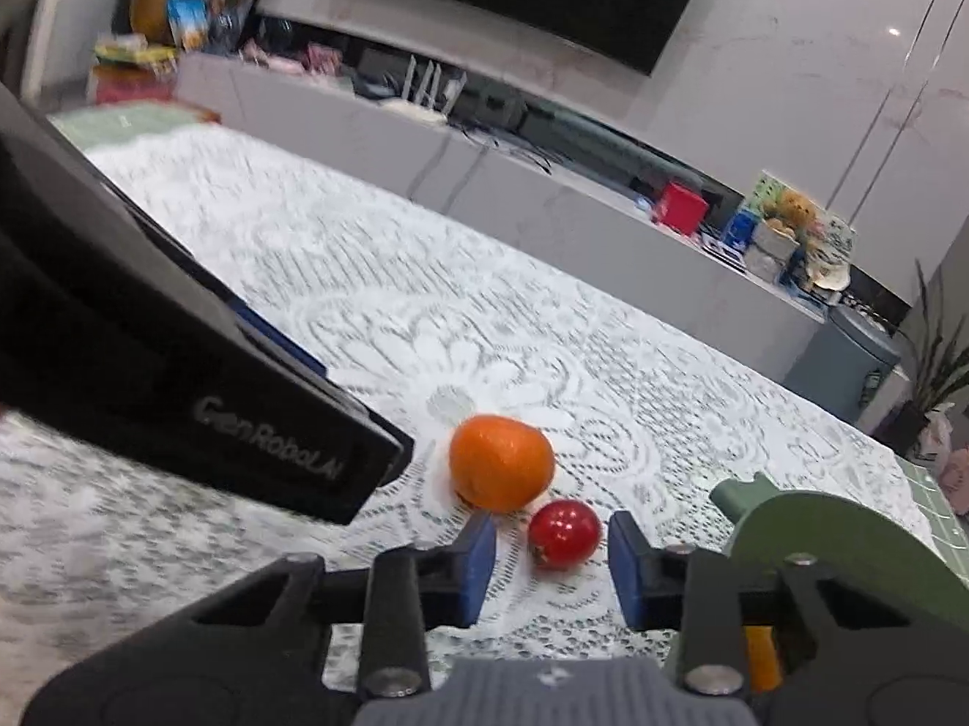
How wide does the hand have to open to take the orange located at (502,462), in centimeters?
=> The real width of the orange located at (502,462) is roughly 4.6 centimeters.
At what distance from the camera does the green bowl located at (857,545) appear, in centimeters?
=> The green bowl located at (857,545) has a depth from the camera of 21.9 centimeters.
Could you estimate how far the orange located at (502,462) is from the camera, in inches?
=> Relative to the camera, the orange located at (502,462) sits at a depth of 8.9 inches.
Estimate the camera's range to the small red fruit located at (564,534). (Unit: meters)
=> Looking through the camera, the small red fruit located at (564,534) is about 0.223 meters away.
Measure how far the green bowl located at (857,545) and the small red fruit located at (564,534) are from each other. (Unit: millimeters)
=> The green bowl located at (857,545) and the small red fruit located at (564,534) are 136 millimeters apart.
